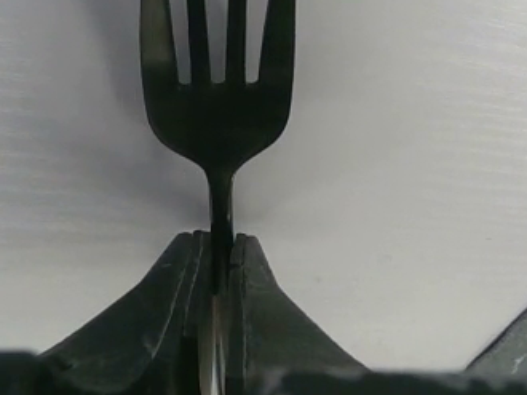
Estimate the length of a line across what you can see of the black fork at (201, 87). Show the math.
Physical size ≈ 2.6 cm
Edge pixels: (142, 86), (290, 90)
Apparent size = √((290 - 142)² + (90 - 86)²) = 148 px
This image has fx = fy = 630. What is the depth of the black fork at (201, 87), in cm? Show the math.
Distance from the camera = focal length · physical size / apparent size = 630 · 2.6 / 148 = 11.1 cm
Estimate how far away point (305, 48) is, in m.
0.119
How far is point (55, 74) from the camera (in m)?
0.116
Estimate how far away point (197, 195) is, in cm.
14.6
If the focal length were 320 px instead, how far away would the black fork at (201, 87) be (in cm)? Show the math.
Distance from the camera = focal length · physical size / apparent size = 320 · 2.6 / 148 = 5.6 cm
